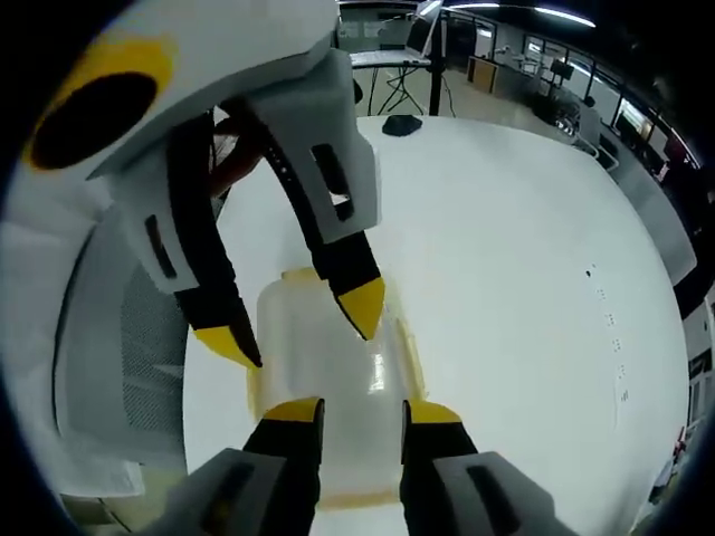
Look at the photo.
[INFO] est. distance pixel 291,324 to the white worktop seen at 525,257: 308mm
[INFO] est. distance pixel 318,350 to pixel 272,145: 199mm
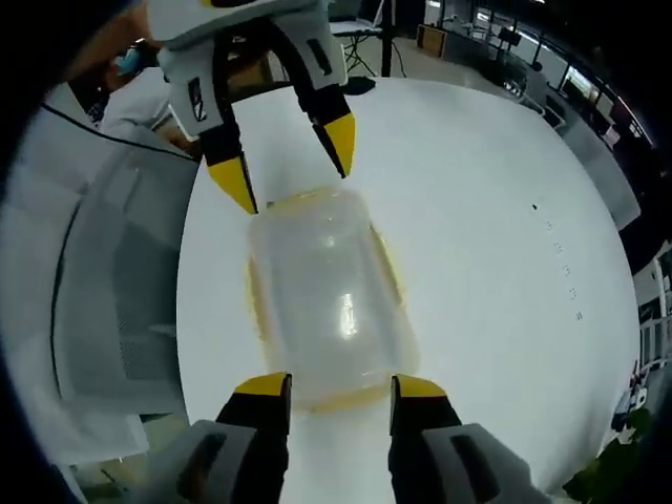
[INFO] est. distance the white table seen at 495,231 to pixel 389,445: 303mm
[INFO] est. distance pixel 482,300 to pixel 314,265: 205mm
